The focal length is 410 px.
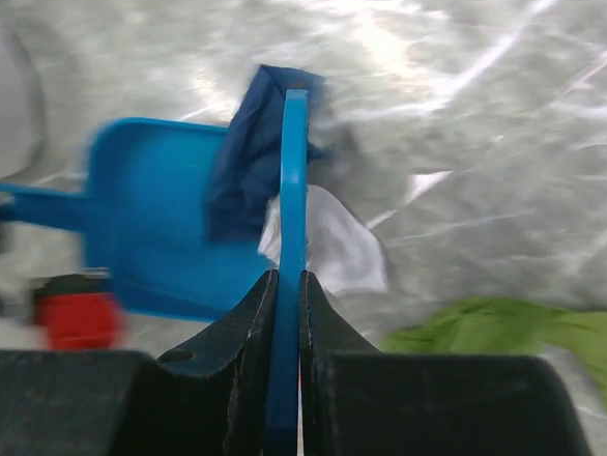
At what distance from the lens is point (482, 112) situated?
0.210m

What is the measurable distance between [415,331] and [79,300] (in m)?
0.184

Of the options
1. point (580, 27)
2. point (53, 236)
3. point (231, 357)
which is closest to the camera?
point (231, 357)

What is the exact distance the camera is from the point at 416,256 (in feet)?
0.775

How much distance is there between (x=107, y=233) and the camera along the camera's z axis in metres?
0.247

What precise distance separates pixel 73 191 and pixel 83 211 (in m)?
0.081

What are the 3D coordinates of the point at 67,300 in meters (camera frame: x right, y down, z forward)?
(-0.073, 0.022, 0.126)

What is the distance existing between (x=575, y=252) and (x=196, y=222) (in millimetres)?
212

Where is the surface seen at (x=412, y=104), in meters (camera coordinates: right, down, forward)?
(0.059, -0.066, 0.219)

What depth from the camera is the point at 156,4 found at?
24.7 centimetres

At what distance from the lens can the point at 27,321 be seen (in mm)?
123

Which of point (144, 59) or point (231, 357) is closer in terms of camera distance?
point (231, 357)

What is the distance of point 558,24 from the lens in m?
0.192

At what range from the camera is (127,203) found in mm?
249

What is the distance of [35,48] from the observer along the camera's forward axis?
0.279 meters

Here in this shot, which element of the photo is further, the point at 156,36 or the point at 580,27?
the point at 156,36

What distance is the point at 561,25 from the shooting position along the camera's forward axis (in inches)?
7.55

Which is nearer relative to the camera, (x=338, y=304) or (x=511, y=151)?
(x=511, y=151)

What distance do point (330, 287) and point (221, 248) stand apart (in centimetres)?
7.2

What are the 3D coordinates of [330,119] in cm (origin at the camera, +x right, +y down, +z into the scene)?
(1.6, -6.2, 23.3)

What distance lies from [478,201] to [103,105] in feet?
0.805

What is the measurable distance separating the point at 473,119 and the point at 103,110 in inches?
9.22

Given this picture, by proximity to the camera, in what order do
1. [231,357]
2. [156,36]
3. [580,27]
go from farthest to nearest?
[156,36] > [580,27] > [231,357]
